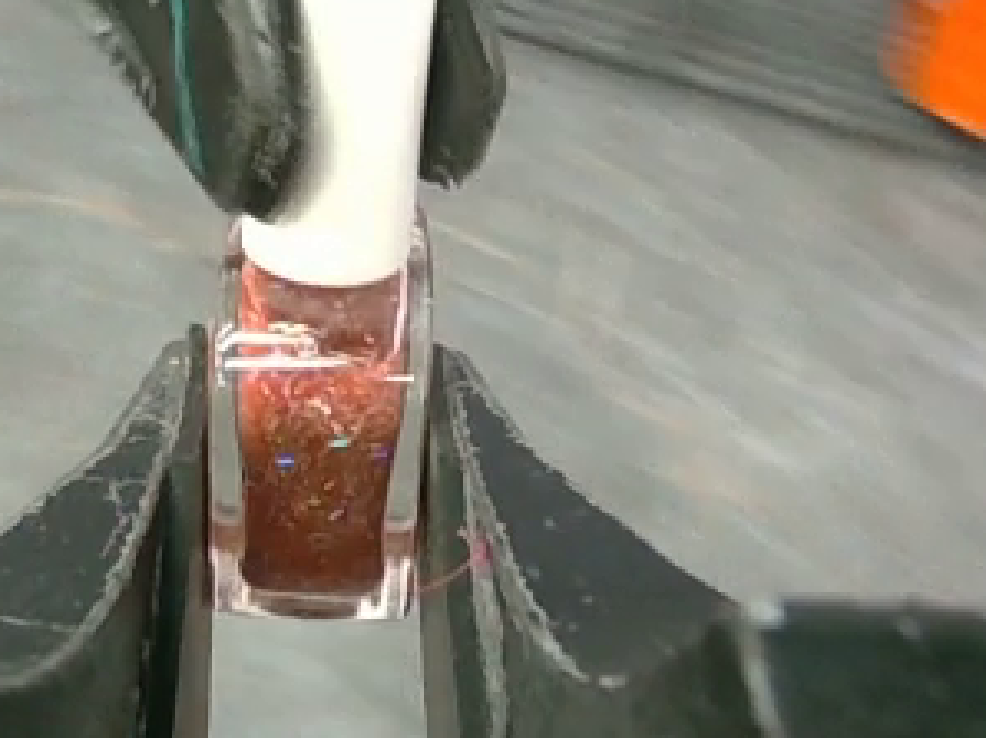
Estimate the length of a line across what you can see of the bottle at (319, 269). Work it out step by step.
Physical size ~ 1.9 cm
Endpoints: (226, 265), (428, 274)
Size in pixels = sqrt((428 - 226)**2 + (274 - 265)**2) = 202 px
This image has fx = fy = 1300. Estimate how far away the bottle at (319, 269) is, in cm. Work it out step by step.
Distance from the camera = focal length * physical size / size in pixels = 1300 * 1.9 / 202 = 12.2 cm
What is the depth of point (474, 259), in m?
0.61
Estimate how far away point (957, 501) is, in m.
0.53
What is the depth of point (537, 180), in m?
0.64
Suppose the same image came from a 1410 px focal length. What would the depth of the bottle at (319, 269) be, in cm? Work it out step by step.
Distance from the camera = focal length * physical size / size in pixels = 1410 * 1.9 / 202 = 13.3 cm
